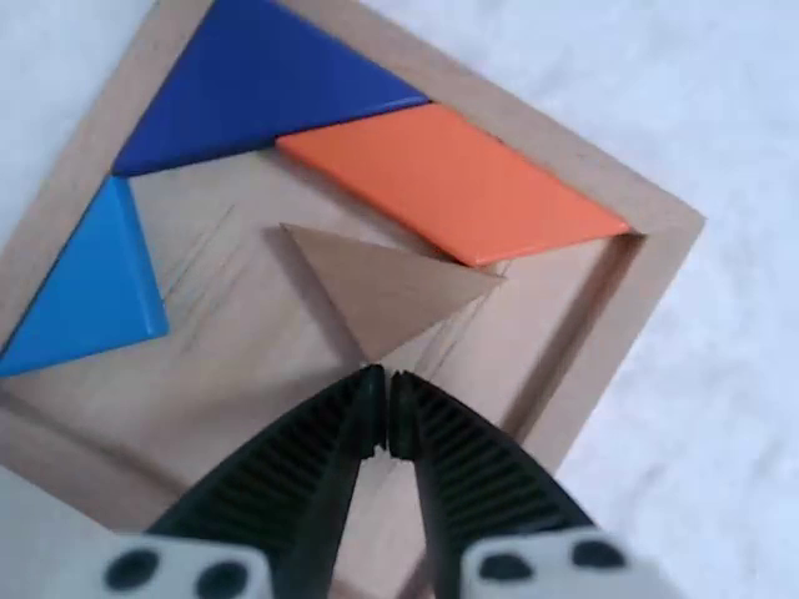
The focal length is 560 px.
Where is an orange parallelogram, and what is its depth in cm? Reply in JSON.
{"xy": [450, 180], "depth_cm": 11.4}
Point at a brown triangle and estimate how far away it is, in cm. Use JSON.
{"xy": [375, 282], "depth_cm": 11.5}
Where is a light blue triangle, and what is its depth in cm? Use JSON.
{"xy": [94, 282], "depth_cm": 11.2}
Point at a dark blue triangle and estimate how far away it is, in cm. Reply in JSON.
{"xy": [257, 86], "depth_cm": 11.3}
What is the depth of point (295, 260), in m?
0.119
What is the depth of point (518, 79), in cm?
12.2
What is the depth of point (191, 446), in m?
0.119
